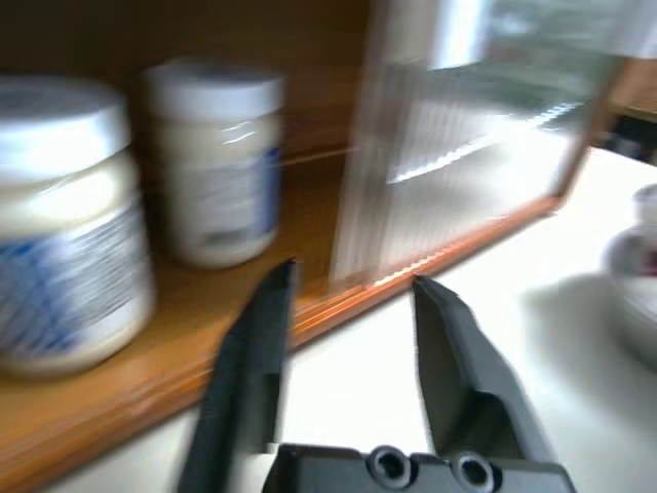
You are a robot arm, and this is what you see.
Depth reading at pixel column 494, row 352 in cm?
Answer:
About 8.3 cm
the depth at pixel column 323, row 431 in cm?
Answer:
About 15.8 cm
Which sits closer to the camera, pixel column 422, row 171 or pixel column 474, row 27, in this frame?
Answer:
Pixel column 474, row 27
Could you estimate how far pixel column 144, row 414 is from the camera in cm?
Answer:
About 14.3 cm
